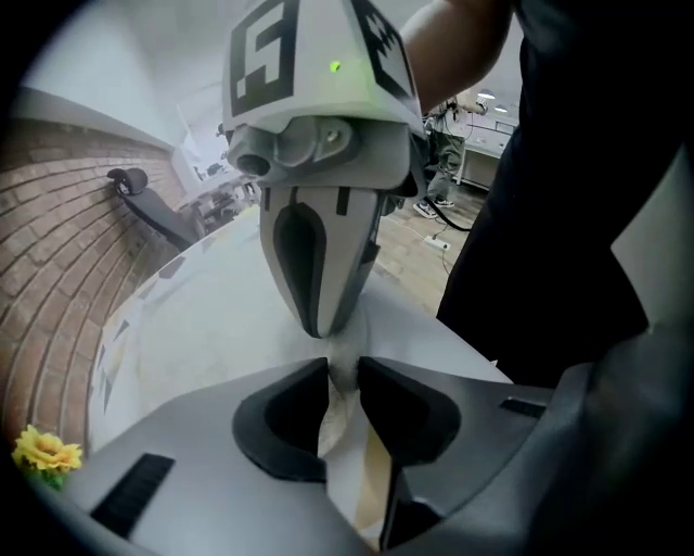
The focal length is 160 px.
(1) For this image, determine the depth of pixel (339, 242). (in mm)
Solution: 94 millimeters
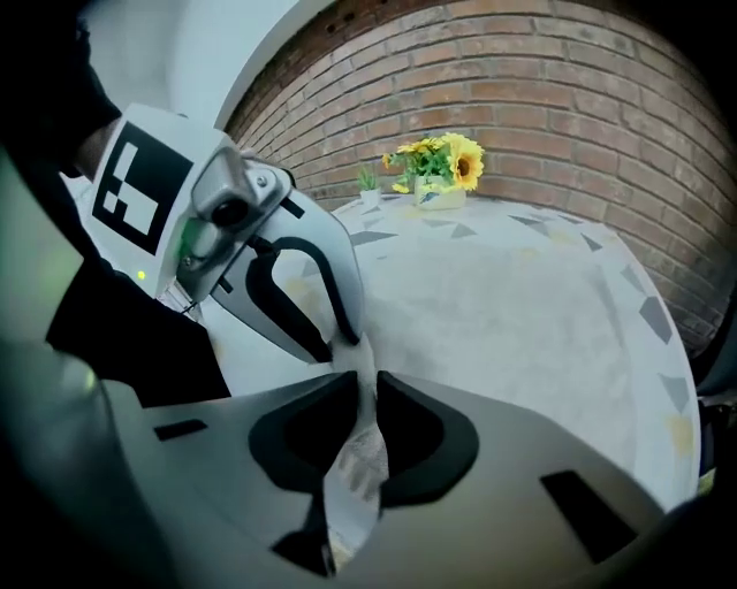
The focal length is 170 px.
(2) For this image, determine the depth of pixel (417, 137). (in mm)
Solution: 369 millimeters
